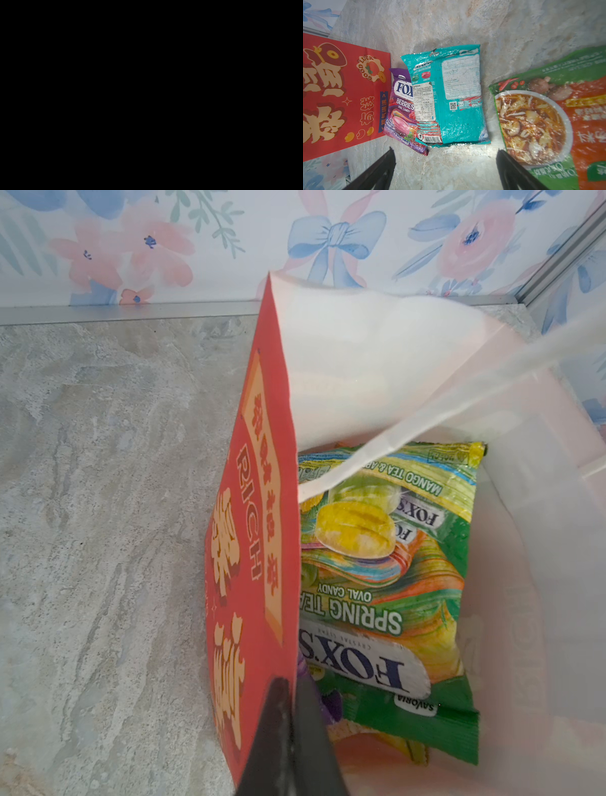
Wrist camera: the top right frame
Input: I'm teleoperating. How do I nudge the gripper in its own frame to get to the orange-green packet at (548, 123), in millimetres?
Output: Right by 122mm; up by 4mm; forward by 35mm
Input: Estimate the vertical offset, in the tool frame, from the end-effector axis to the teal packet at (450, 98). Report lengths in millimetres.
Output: Up by 9mm
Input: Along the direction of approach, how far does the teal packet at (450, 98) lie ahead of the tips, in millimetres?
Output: 83mm
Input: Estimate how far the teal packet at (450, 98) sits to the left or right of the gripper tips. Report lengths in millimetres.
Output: Right by 8mm
